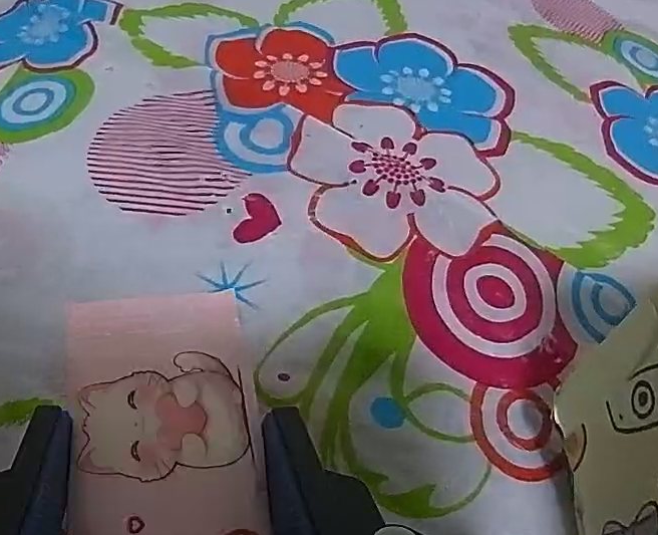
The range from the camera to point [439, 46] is twenty-five centimetres.
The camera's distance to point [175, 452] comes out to eleven centimetres.
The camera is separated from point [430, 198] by nineteen centimetres.
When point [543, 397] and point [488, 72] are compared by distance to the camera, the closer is point [543, 397].
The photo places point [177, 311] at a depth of thirteen centimetres.
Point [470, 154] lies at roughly twenty-one centimetres from the camera.
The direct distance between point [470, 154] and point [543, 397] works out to nine centimetres.
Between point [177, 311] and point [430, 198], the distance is nine centimetres.
